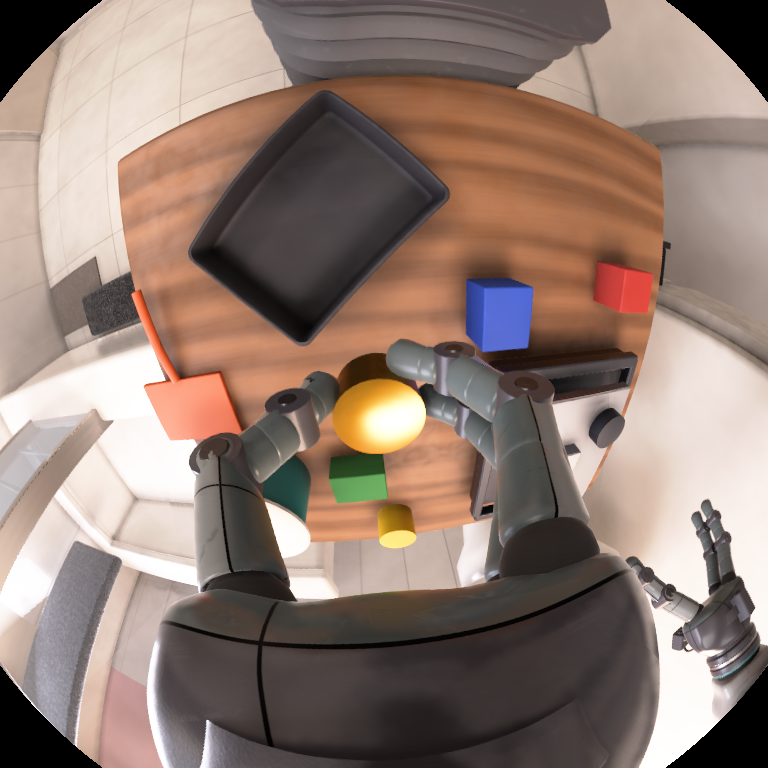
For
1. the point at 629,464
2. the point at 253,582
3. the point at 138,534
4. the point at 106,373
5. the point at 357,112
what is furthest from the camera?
the point at 138,534

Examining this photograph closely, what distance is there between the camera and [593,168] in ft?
0.644

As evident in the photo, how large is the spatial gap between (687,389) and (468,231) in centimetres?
63.7

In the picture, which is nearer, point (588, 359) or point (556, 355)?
point (588, 359)

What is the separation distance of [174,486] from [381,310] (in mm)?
1618

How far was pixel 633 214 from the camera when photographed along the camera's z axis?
220mm

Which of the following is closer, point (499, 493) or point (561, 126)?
point (499, 493)

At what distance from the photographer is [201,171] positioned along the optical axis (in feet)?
0.597

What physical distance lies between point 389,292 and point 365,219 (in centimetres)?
7.3

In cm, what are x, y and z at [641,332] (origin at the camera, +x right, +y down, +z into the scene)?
(38.7, -7.7, 30.3)

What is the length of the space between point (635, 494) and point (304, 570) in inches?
47.47

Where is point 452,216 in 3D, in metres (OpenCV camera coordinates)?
(0.064, -0.156, 0.230)

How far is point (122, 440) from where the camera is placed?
1045 mm

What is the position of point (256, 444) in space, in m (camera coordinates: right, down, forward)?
(-0.041, 0.019, 0.084)

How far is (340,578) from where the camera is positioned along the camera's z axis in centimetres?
131.9

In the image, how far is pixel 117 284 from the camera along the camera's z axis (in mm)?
816

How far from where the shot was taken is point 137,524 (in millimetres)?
1099

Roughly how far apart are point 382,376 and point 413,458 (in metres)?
0.280

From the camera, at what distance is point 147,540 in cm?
102.1

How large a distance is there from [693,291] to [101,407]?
1.888 m

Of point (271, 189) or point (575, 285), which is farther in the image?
point (575, 285)

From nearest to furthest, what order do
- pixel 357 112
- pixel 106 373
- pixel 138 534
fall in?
pixel 357 112, pixel 106 373, pixel 138 534

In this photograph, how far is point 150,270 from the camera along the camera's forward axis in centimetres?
22.1
